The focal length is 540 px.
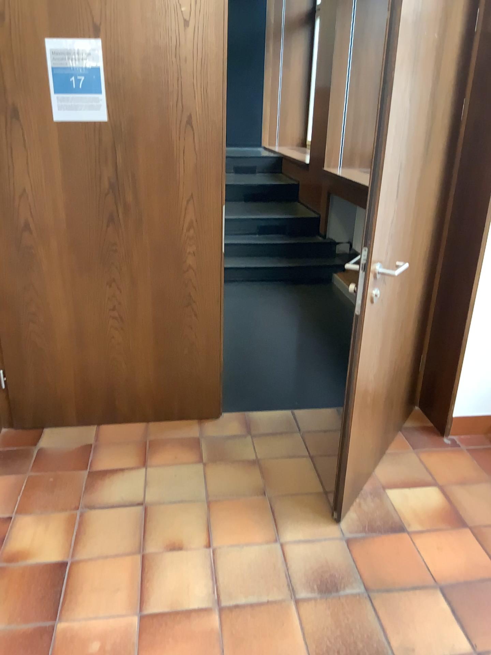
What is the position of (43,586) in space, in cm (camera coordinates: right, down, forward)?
(-66, 87, 179)

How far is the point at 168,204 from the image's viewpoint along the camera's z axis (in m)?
2.39

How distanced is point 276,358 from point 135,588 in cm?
187

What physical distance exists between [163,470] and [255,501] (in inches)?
17.4

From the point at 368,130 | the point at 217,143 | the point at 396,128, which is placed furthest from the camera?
the point at 217,143

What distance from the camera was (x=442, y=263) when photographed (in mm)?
2623

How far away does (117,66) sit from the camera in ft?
7.07

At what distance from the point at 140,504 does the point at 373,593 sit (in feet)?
3.07

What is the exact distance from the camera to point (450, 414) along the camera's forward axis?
2.69 metres

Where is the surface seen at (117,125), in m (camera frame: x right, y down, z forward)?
(-0.52, -0.80, 2.24)

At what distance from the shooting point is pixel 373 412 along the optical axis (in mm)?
2207

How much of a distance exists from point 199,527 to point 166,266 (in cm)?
113

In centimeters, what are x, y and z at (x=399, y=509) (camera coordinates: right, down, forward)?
(62, 76, 219)

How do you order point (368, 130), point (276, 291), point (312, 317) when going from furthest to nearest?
point (276, 291), point (312, 317), point (368, 130)

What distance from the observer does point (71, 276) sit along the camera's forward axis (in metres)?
2.45

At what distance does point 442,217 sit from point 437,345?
0.62 metres

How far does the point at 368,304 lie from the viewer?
5.95ft

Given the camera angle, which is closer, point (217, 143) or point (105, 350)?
point (217, 143)

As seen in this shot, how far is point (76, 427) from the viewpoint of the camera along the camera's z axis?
8.82 feet

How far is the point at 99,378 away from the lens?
8.68 feet

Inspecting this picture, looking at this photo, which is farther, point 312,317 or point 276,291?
point 276,291

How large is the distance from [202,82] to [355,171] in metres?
0.92

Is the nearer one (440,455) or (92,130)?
(92,130)
